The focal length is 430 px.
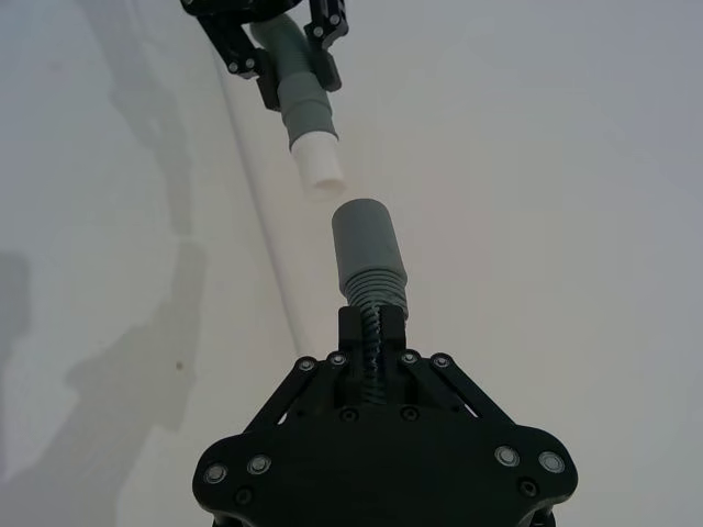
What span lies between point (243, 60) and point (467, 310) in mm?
323

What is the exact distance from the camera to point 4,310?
0.227m

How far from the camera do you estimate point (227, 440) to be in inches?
4.28

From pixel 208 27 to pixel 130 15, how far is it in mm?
219

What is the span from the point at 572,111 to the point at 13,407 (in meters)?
0.544

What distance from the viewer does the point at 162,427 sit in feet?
0.895

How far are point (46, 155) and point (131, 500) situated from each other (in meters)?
0.219

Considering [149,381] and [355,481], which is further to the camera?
[149,381]

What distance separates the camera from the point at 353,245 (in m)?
0.184

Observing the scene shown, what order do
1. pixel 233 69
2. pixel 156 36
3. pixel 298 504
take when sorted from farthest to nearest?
pixel 156 36 > pixel 233 69 > pixel 298 504

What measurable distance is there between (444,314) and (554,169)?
0.198m

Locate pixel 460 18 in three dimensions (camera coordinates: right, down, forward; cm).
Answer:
(12.3, -28.2, 49.1)

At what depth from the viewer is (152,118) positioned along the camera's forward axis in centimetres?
35.9

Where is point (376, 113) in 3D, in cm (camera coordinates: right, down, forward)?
(2.6, -17.3, 49.7)

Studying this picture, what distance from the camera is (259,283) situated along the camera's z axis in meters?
0.400

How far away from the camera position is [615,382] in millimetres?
428

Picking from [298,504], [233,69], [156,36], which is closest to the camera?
[298,504]

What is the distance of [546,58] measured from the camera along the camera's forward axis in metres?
0.483

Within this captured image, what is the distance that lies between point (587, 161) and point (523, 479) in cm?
45.2

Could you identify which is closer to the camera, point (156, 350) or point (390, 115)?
point (156, 350)

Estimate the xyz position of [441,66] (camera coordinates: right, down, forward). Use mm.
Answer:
(99, -223, 486)

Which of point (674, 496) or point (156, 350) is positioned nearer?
point (156, 350)

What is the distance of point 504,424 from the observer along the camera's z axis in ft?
0.366
